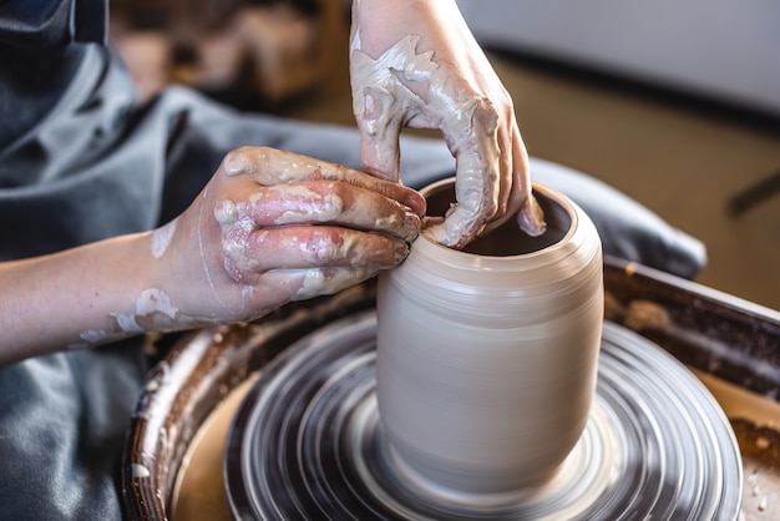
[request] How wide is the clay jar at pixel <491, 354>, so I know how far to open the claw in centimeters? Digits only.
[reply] 11.2
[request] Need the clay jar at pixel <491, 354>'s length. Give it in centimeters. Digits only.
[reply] 16.0
